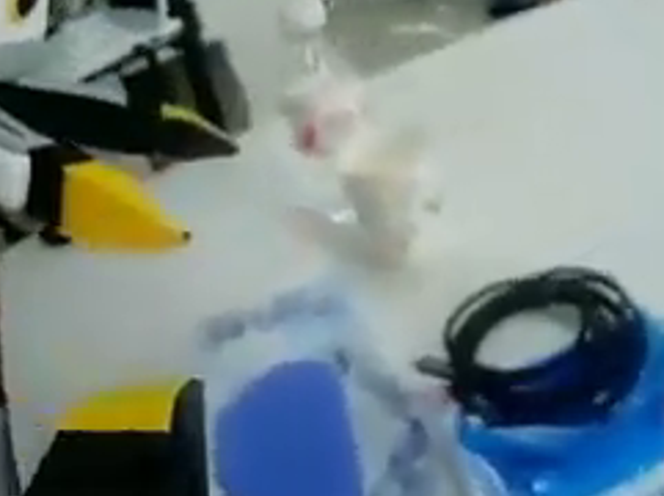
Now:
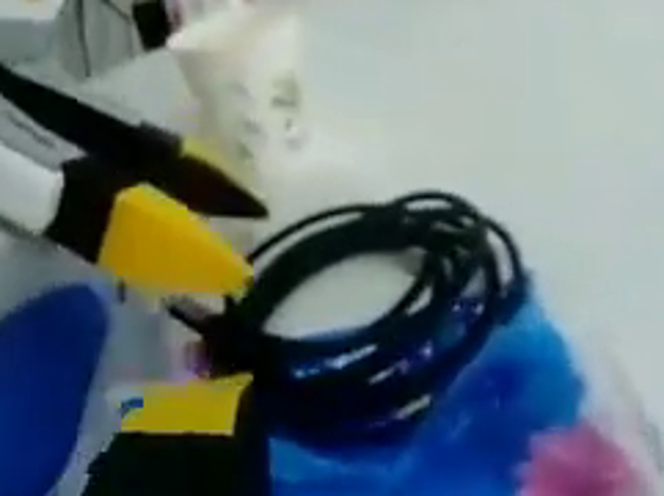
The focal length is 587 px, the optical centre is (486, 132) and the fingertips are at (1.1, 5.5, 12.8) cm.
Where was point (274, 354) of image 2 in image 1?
[498, 381]
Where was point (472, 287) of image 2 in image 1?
[612, 325]
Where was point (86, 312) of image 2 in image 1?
[320, 379]
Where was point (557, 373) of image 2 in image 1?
out of view
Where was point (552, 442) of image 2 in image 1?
out of view
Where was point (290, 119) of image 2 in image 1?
[436, 217]
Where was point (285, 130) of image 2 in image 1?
[431, 224]
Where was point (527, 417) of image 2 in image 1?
out of view
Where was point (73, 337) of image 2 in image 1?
[316, 401]
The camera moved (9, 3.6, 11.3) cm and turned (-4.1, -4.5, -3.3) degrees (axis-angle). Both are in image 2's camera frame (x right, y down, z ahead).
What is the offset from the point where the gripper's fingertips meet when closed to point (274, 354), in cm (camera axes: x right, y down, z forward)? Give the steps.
Match in image 1: (498, 381)
Lens distortion: too large to triangulate
Estimated depth ≈ 16.0 cm
Right of the camera ≈ -6.4 cm
Down from the camera ≈ 6.7 cm
Offset = (right, down, depth) - fingertips = (-6.4, 6.7, 16.0) - (1.1, 5.5, 12.8) = (-7.5, 1.2, 3.2) cm
Would closing now pinch that exact spot? no
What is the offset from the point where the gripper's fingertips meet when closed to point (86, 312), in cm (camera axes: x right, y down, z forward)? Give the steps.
Match in image 1: (320, 379)
Lens distortion: too large to triangulate
Estimated depth ≈ 19.1 cm
Right of the camera ≈ -16.4 cm
Down from the camera ≈ 7.4 cm
Offset = (right, down, depth) - fingertips = (-16.4, 7.4, 19.1) - (1.1, 5.5, 12.8) = (-17.5, 1.9, 6.3) cm
Would closing now pinch that exact spot? no
